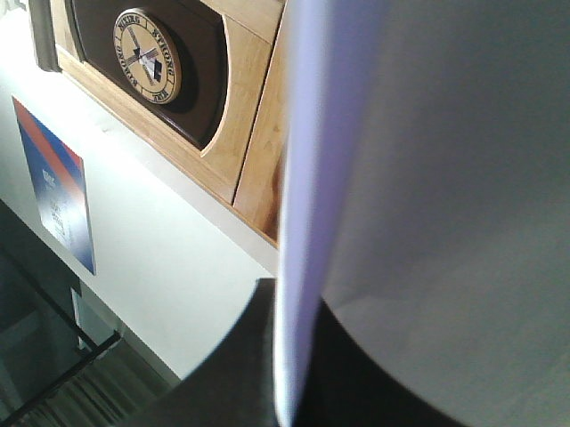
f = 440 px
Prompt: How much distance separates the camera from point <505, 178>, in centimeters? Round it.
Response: 32

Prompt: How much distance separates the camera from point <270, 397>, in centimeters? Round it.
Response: 7

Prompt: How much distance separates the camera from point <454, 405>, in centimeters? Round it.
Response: 47

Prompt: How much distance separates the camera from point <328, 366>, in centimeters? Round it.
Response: 8

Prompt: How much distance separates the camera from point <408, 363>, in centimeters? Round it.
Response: 48

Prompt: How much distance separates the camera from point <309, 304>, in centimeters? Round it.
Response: 10

